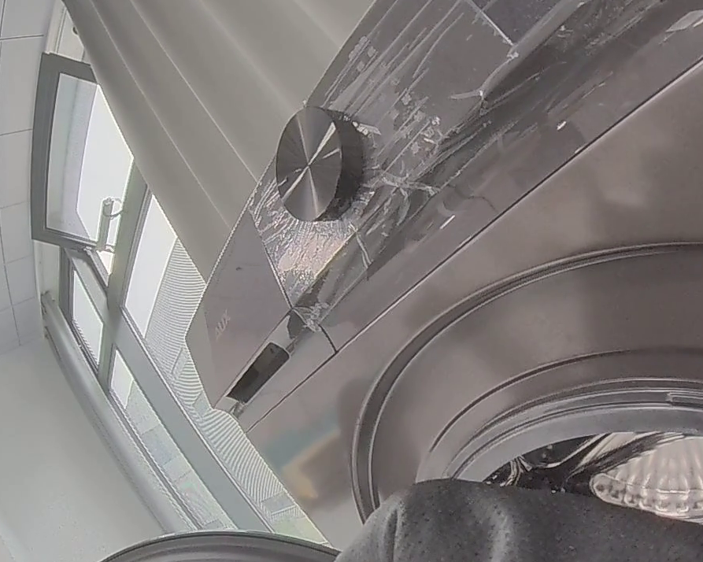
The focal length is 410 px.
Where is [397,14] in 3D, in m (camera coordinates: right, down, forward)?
(0.018, -0.124, 0.175)

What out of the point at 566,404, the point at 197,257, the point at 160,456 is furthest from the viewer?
the point at 160,456

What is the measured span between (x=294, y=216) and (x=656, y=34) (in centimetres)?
18.2

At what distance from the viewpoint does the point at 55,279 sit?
3.332 metres

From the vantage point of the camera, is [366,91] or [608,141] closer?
[608,141]

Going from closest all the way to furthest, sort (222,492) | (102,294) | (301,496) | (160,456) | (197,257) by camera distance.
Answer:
(301,496) → (197,257) → (222,492) → (102,294) → (160,456)

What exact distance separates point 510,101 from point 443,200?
0.052 m

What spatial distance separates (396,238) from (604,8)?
0.436 feet

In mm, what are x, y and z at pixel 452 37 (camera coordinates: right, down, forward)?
(38, -102, 157)

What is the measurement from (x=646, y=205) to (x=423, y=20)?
12.1 cm

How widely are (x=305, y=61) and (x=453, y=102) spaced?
2.633ft

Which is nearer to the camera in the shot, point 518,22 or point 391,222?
point 518,22

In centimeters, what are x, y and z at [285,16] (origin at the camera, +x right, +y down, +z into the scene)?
(-15.8, -58.9, 85.3)

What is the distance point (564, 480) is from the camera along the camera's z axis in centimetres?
50.0

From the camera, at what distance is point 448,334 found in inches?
8.24

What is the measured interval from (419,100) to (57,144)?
2889 millimetres

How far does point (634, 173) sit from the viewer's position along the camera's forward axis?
0.422 ft

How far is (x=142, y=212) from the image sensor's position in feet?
6.611

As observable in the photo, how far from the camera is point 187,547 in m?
0.290

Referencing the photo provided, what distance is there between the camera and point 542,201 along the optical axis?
6.09 inches

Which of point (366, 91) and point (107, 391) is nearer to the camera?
point (366, 91)

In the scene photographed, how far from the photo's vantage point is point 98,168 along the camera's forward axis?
2158 millimetres

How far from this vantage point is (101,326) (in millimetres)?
2953
